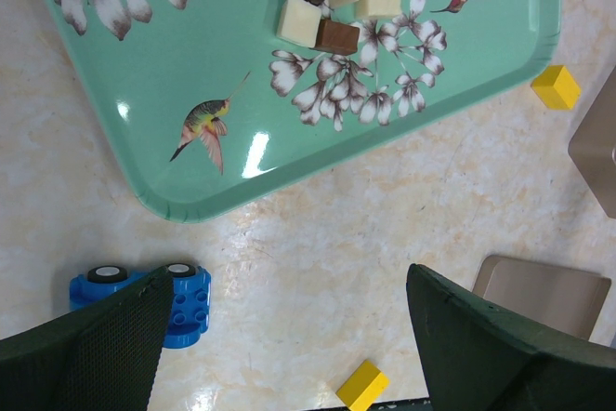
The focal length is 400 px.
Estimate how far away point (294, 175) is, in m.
0.320
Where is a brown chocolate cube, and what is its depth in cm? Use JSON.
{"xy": [339, 34], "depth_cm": 29.6}
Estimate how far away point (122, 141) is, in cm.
26.1
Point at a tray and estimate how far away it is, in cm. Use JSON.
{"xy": [161, 69], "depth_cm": 26.1}
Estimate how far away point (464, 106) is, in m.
0.381
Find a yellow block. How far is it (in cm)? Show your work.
Pixel: (366, 383)
Opposite edges: (347, 405), (379, 370)
Size in the image = sqrt((379 - 347)^2 + (405 - 370)^2) = 47 px
Actual size: about 4.9 cm
Depth = focal length * actual size / size in the image = 400 * 4.9 / 47 = 41.7 cm
